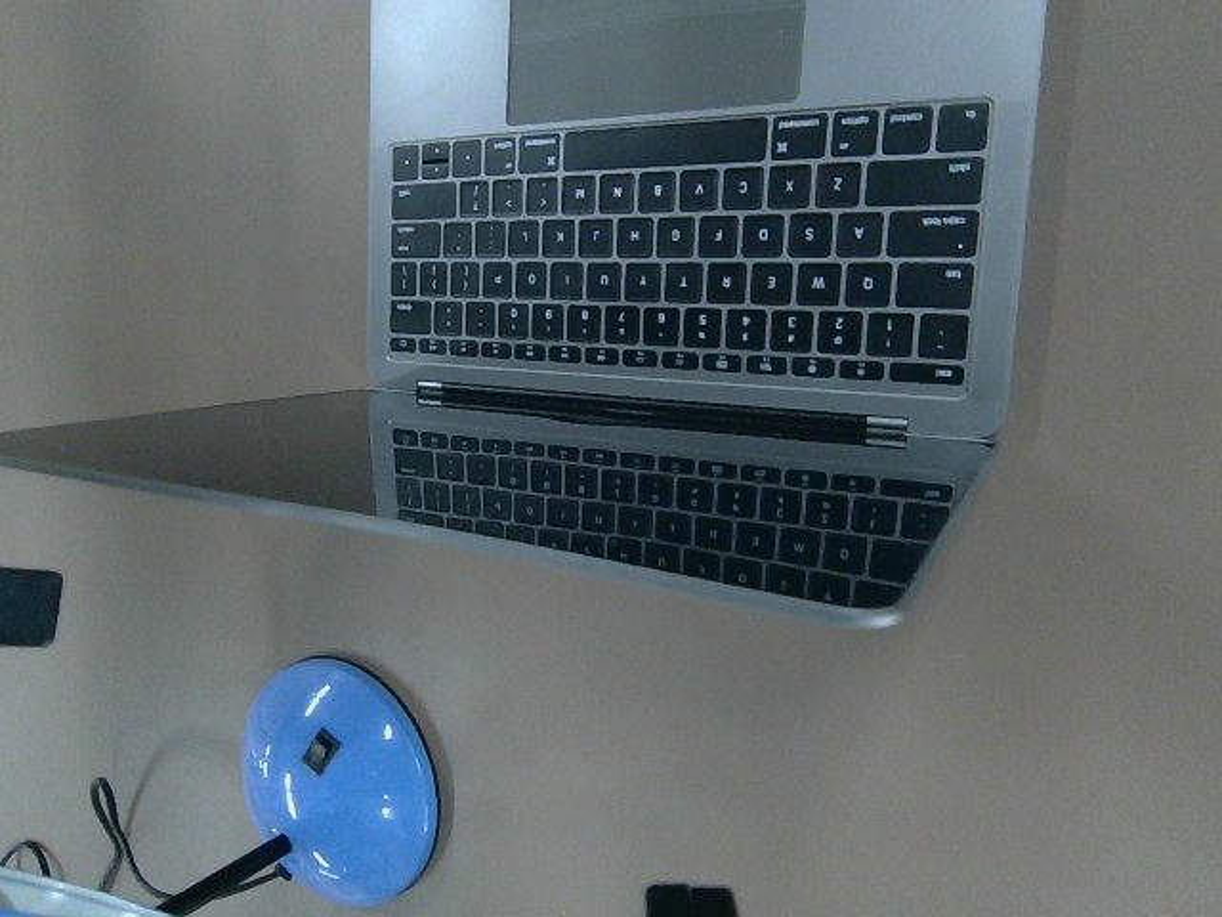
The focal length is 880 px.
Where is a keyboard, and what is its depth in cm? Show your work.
Location: (795, 247)
Opposite edges: (679, 376), (688, 120)
Apparent span = √((688 − 679)² + (376 − 120)²) = 256 px
Physical span ≈ 10.5 cm
Depth = focal length × physical span / apparent span = 880 × 10.5 / 256 = 36.1 cm
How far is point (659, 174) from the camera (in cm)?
37.0
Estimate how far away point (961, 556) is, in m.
0.338
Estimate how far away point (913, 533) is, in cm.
19.5
